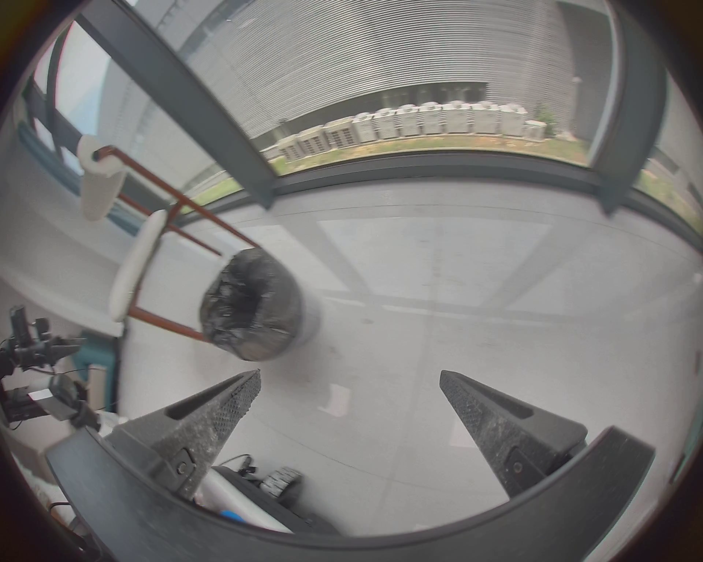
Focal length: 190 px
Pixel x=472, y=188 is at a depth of 21 inches.
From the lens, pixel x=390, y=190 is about 25 inches away.
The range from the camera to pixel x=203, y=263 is 39 inches.
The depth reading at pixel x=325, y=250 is 26 inches.
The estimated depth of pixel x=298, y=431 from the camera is 18 inches.
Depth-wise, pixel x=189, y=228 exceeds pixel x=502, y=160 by 37 inches.
